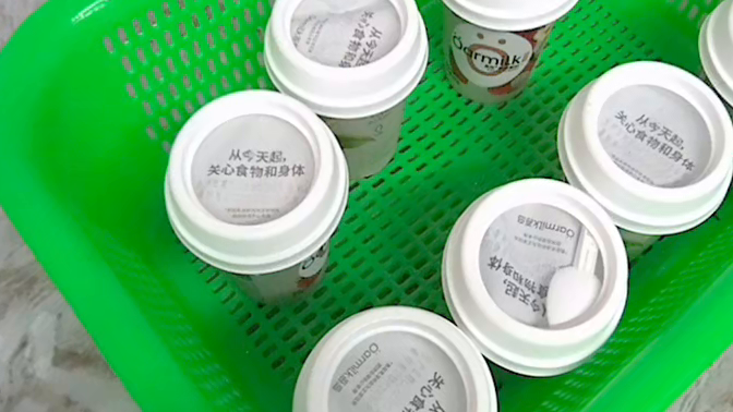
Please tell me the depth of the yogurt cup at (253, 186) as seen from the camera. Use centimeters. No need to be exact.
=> Depth: 29 centimeters.
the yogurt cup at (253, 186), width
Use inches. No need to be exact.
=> The yogurt cup at (253, 186): about 3 inches.
